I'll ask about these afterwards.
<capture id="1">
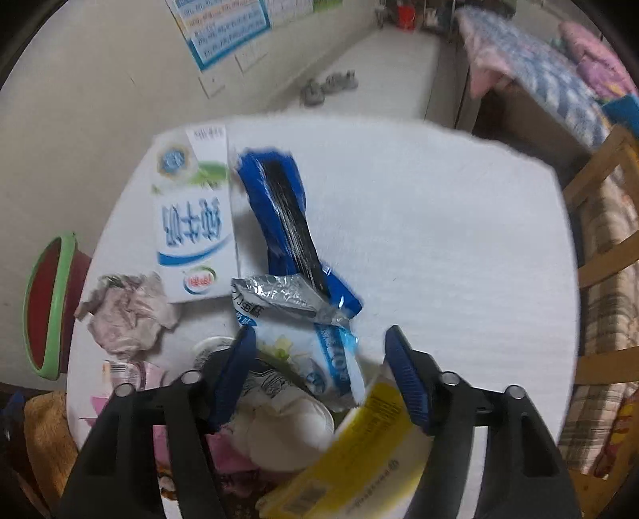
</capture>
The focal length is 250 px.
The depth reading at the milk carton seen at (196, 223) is 12.4 centimeters.
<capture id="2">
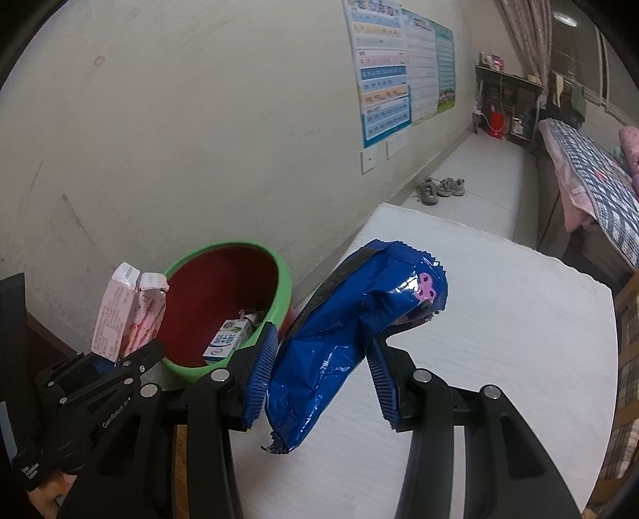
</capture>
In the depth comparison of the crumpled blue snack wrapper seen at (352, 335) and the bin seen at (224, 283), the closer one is the crumpled blue snack wrapper.
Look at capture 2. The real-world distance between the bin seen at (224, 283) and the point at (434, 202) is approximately 107.5 centimeters.
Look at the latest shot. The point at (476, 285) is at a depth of 29.7 centimeters.
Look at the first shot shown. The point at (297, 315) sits 11.1 centimeters from the camera.
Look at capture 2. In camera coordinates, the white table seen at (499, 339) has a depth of 24.0 centimeters.
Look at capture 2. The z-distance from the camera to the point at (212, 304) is 45.9 centimeters.
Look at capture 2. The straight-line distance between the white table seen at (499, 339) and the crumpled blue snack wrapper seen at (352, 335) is 25.8 centimeters.
